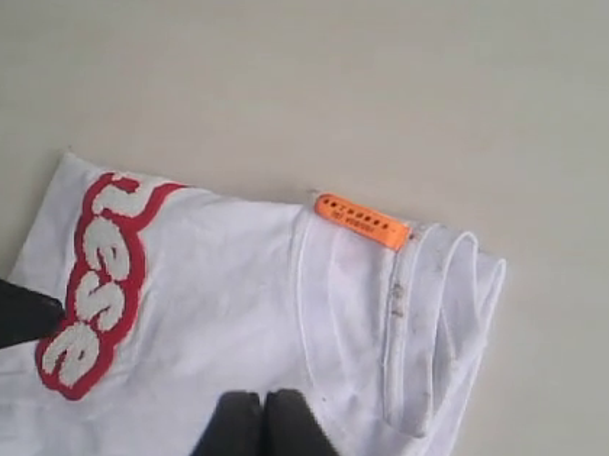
How far back from the lens is pixel (258, 172) (centimeters)? Leave out the unit.
46.1
Tell me how far into the scene the orange tag at (361, 222) sits, measured from the camera. Use centimeters. Leave out the unit.
40.7
In this picture, how far from the camera is the shirt at (229, 317) (centimeters)? Leave out the unit.
43.0
Give the depth of pixel (544, 191) relative to the camera. Use centimeters. Leave out the unit.
37.9
Pixel (192, 421) is how far from the camera (centimeters)? Leave out the unit.
41.5
I want to know how far pixel (499, 22) is from the camera. Use centimeters. Leave out the unit.
42.4
